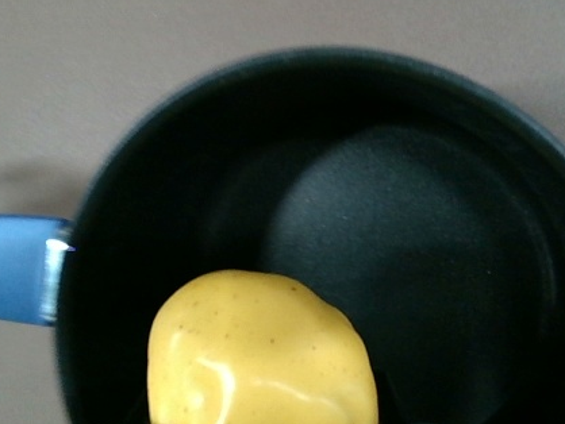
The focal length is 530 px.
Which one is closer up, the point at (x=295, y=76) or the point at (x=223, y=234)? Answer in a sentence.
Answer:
It's the point at (x=295, y=76).
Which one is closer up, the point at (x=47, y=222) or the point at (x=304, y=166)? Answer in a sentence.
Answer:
It's the point at (x=47, y=222).
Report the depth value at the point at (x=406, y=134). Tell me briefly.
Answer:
19.6 cm.
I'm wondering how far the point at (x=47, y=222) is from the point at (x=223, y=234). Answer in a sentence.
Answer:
It's about 7.0 cm.
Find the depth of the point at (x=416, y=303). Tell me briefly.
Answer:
20.2 cm, roughly.
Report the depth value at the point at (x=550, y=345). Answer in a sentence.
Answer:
The point at (x=550, y=345) sits about 18.5 cm away.
